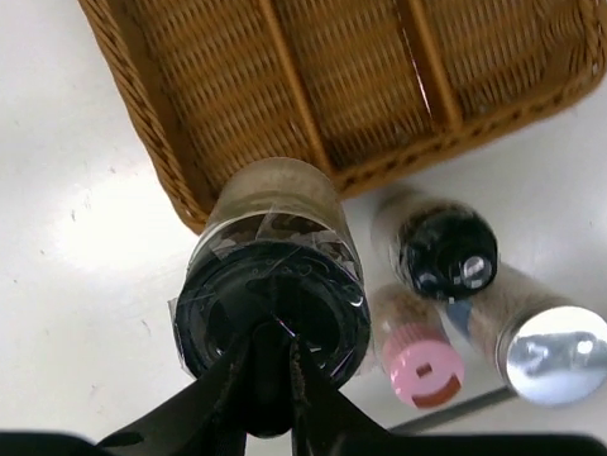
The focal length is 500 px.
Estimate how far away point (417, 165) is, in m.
0.320
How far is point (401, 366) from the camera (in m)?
0.307
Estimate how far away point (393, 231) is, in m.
0.314
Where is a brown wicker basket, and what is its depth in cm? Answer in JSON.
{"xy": [369, 77], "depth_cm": 35.7}
